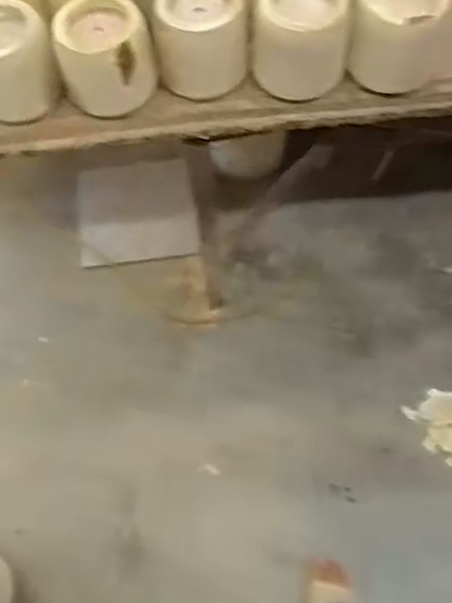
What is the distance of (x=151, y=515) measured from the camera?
1.375m

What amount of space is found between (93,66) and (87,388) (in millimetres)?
797

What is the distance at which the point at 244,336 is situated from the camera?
147.9 cm

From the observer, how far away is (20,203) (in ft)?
5.311

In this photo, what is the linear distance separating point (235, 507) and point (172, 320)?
42.1 cm

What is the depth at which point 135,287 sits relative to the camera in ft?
5.059

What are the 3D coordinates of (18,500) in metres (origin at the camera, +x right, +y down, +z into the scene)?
(-0.434, 0.415, 1.413)

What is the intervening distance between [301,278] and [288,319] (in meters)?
0.107

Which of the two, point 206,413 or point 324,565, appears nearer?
point 324,565

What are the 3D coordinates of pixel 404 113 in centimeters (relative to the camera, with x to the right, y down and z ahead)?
(26.4, -27.9, 100.0)

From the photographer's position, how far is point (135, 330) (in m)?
1.524

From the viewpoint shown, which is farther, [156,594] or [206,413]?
[206,413]

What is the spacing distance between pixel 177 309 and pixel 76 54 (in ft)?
2.368

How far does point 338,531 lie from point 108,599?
0.461m

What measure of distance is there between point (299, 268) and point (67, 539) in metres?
0.755

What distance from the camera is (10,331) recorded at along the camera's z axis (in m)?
1.565

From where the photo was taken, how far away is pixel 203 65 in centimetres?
92.5

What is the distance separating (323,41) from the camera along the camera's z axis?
36.04 inches

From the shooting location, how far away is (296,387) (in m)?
1.434

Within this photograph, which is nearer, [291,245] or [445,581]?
[445,581]

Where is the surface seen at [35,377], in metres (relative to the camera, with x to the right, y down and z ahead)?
(-0.433, 0.171, 1.523)
